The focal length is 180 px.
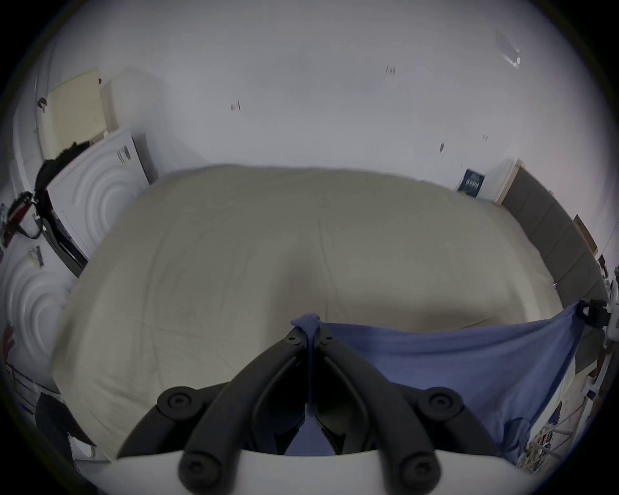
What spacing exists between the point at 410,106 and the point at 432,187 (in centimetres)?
44.3

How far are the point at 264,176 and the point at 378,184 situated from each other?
1.626ft

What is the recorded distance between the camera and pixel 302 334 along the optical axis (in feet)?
0.319

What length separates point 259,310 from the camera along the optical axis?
1.114ft

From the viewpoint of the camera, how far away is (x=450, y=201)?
71.9 cm

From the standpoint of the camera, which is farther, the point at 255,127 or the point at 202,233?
the point at 255,127

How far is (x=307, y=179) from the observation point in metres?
0.722

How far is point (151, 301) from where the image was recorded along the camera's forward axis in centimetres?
31.9

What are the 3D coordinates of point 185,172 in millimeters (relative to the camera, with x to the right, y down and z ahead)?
(-673, -407, 787)

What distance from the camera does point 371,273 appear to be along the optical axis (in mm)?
410

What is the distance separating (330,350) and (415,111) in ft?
3.093

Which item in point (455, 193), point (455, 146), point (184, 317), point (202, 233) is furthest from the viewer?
point (455, 193)

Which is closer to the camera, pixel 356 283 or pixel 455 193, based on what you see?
pixel 356 283

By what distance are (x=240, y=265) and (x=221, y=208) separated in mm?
269

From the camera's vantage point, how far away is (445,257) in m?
0.453

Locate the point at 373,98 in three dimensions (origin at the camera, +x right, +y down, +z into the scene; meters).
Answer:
(0.268, -0.629, 0.571)

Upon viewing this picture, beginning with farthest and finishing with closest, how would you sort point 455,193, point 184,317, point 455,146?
1. point 455,193
2. point 455,146
3. point 184,317

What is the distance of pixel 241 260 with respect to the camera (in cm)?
41.9

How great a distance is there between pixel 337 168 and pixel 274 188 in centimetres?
35.4

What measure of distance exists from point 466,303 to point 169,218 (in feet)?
3.132

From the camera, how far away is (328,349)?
0.079m

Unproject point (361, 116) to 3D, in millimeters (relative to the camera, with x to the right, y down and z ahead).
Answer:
(221, -567, 636)

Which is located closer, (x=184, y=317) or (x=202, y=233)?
(x=184, y=317)
